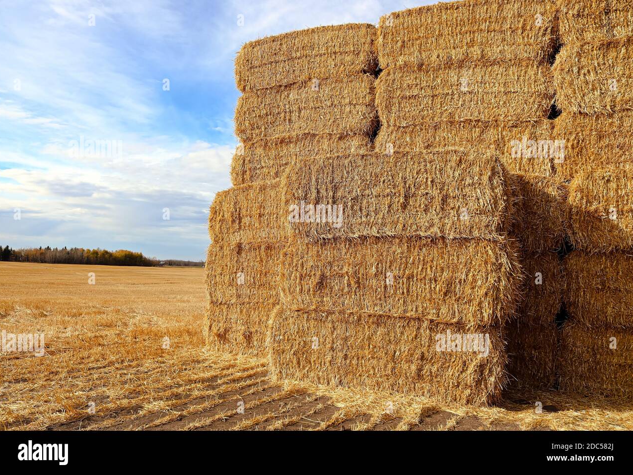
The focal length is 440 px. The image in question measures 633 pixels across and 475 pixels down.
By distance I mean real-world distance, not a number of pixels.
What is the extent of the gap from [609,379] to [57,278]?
87.6ft

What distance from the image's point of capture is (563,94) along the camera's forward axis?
6.34m

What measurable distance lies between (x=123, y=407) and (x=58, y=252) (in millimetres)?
49285

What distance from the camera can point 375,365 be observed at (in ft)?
18.4

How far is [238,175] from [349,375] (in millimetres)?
4477

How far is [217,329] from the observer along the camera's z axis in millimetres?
7915

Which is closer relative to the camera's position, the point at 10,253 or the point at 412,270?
the point at 412,270

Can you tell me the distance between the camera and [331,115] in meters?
7.66

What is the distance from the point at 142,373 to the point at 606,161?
23.1 feet

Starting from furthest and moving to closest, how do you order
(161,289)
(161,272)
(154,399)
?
1. (161,272)
2. (161,289)
3. (154,399)

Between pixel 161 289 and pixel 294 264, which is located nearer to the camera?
pixel 294 264

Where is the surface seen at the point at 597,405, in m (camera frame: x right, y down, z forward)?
(3.38, 2.01, 5.32)

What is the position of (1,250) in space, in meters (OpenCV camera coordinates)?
(-30.74, 1.28, 43.11)

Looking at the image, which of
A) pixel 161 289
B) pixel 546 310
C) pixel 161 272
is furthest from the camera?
pixel 161 272

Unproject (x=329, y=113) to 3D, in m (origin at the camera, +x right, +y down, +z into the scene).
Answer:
(0.23, -2.16, 7.69)

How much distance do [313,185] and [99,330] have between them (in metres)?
6.09

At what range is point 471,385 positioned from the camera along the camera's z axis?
5.16 m

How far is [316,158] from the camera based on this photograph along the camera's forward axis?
597cm

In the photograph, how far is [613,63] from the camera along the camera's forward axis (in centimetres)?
618

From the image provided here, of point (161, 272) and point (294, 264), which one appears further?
point (161, 272)

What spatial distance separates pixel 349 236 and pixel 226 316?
3.28 m

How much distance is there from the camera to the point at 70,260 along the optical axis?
46802 mm

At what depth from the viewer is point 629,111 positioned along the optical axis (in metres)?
6.09
